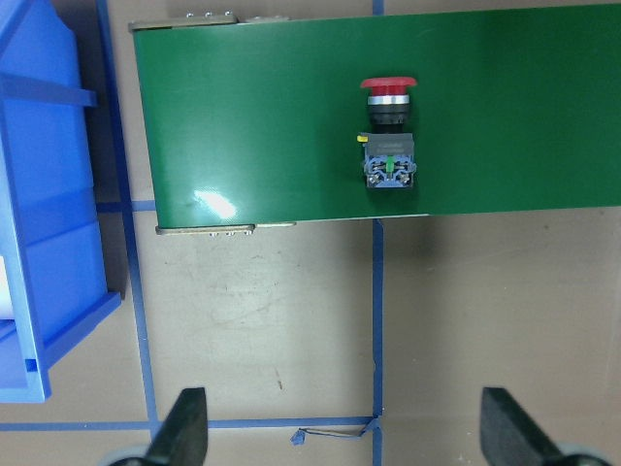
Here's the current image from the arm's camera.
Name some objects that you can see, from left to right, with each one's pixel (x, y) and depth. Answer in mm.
- blue plastic bin: [53, 290], 349 mm
- red emergency stop button: [394, 85], 337 mm

